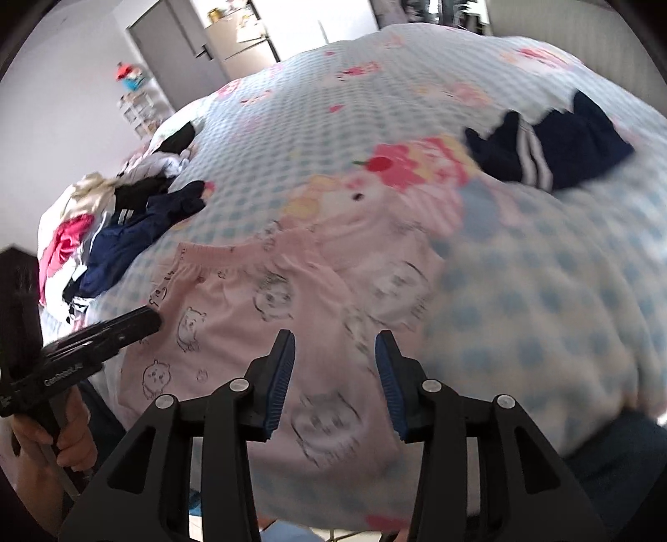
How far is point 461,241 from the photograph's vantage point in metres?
0.158

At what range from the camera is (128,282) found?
0.902ft

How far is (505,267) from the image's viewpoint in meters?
0.128

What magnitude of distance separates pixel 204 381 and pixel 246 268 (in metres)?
0.092

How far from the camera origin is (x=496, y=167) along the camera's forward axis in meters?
0.194

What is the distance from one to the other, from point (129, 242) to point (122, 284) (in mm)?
74

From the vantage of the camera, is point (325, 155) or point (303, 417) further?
point (325, 155)

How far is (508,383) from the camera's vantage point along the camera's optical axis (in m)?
0.098

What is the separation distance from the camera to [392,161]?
0.257m

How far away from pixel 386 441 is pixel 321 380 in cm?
5.1

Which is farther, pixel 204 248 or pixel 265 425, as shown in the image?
pixel 204 248

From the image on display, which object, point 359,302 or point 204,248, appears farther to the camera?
point 204,248

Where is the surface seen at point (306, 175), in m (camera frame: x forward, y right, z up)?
(0.288, -0.030, 0.114)

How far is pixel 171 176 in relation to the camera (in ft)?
1.630

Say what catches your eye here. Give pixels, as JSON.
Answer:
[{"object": "small navy garment", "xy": [555, 146]}, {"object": "door", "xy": [167, 46]}, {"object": "heaped clothes", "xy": [104, 225]}]

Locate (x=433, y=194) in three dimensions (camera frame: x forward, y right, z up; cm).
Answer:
(20.6, 8.9, 6.8)

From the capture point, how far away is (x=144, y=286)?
0.264 metres

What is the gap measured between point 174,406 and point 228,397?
1.9 centimetres
